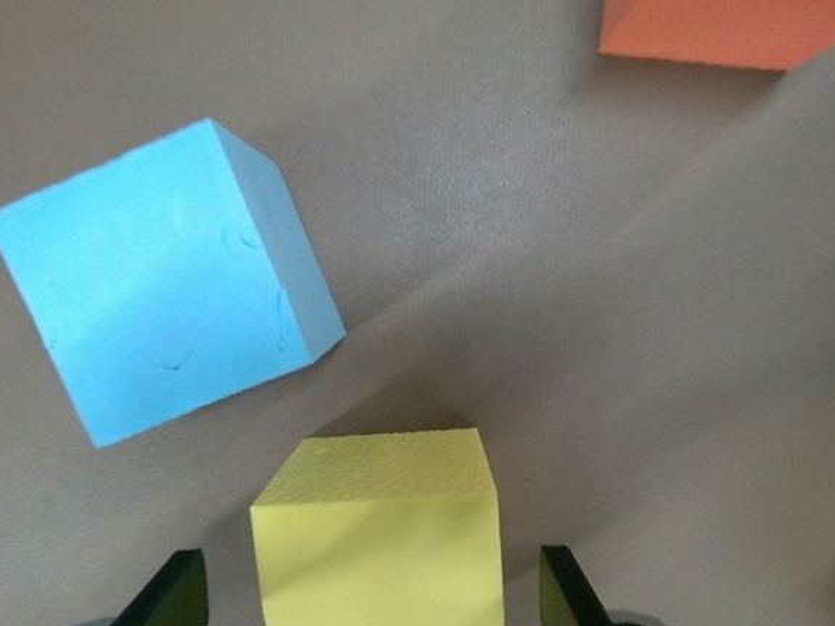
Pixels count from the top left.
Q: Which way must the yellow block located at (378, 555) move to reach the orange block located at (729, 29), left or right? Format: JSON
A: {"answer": "right"}
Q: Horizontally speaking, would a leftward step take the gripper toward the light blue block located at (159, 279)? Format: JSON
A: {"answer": true}
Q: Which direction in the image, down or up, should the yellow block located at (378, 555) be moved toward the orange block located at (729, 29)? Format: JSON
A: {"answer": "up"}
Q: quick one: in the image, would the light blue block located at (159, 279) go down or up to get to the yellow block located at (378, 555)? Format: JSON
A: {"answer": "down"}
